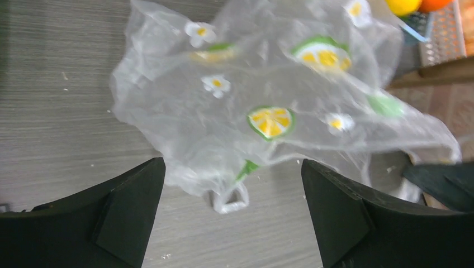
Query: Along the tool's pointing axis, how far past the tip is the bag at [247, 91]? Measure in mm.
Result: 122 mm.
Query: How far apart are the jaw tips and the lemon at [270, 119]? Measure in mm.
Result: 128 mm.
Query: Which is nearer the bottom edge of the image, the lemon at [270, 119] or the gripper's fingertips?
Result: The gripper's fingertips.
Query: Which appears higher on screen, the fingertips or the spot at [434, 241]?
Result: The fingertips.
